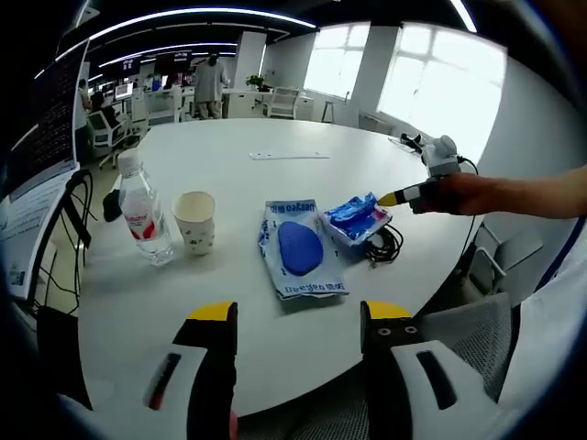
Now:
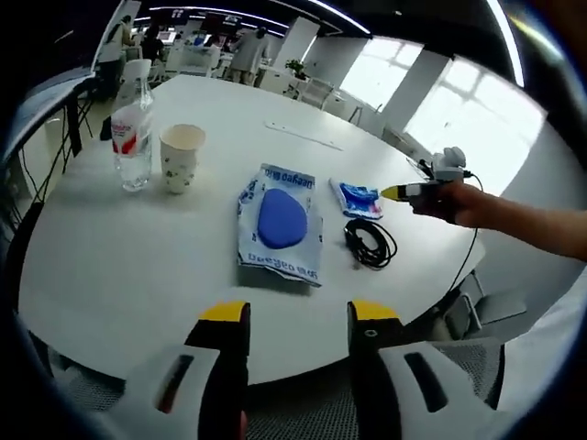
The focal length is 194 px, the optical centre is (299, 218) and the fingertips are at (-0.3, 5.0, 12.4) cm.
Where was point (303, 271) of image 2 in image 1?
[331, 286]
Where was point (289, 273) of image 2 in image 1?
[321, 292]
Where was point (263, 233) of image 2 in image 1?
[289, 265]
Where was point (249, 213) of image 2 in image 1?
[272, 252]
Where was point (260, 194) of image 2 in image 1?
[274, 232]
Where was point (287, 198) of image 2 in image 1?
[297, 227]
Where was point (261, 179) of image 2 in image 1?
[270, 217]
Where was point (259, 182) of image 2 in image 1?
[269, 221]
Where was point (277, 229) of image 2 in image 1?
[299, 258]
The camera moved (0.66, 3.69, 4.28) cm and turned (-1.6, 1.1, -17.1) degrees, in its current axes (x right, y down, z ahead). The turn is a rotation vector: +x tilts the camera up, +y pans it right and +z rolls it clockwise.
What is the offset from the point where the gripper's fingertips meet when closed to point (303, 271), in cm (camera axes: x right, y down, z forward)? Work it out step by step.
Same point in image 1: (331, 286)
Lens distortion: too large to triangulate
Depth ≈ 22.8 cm
Right of the camera ≈ 0.5 cm
Down from the camera ≈ 6.4 cm
Offset = (right, down, depth) - fingertips = (0.5, 6.4, 22.8) - (-0.3, 5.0, 12.4) = (0.8, 1.4, 10.4) cm
Would closing now pinch that exact spot? no
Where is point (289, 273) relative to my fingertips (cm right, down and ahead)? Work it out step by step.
Same point in image 1: (321, 292)
Lens distortion: too large to triangulate
Depth ≈ 21.0 cm
Right of the camera = (x - centre x) * depth / focal length = (289 - 299) * 21.0 / 194 = -1.1 cm
Down from the camera = (y - centre y) * depth / focal length = (273 - 218) * 21.0 / 194 = 6.0 cm
Offset = (right, down, depth) - fingertips = (-1.1, 6.0, 21.0) - (-0.3, 5.0, 12.4) = (-0.8, 1.0, 8.6) cm
Would closing now pinch that exact spot? no
